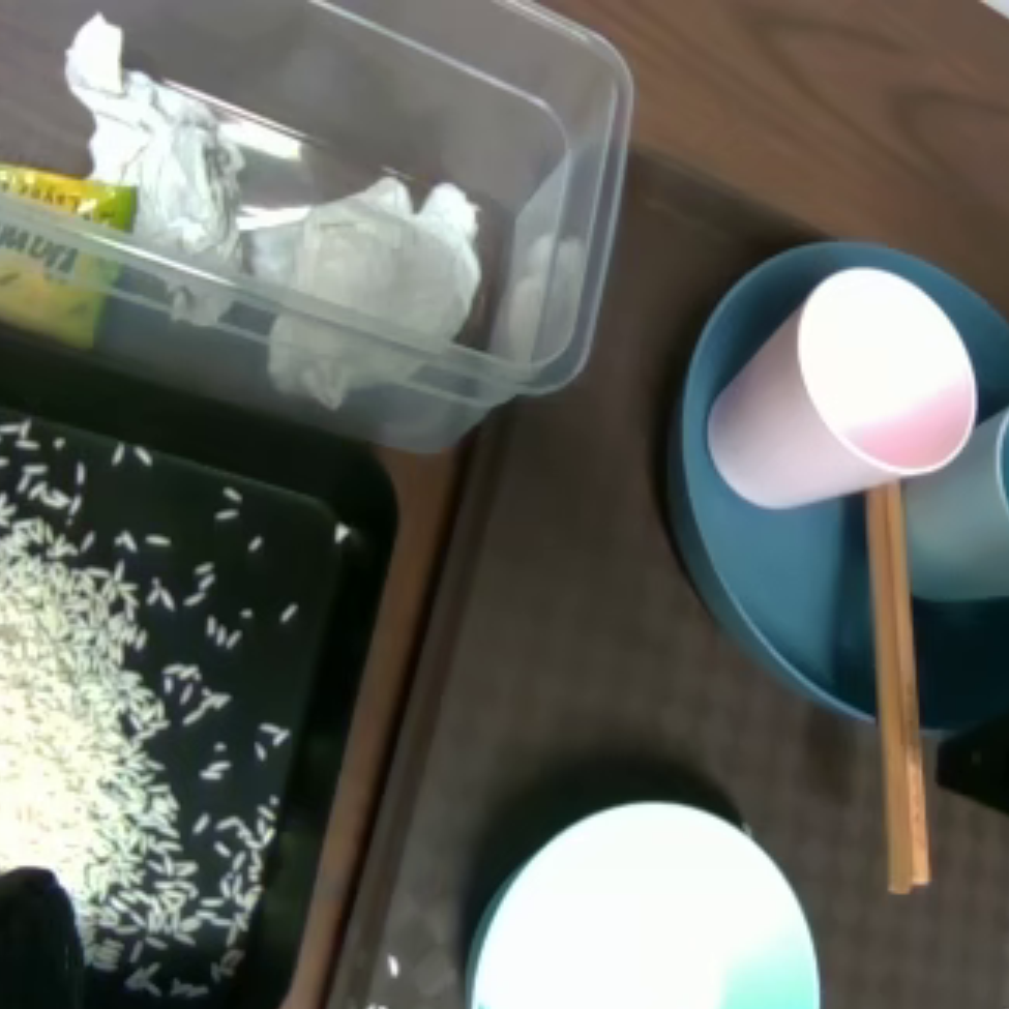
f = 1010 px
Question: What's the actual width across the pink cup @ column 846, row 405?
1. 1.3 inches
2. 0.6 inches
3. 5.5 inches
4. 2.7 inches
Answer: 4. 2.7 inches

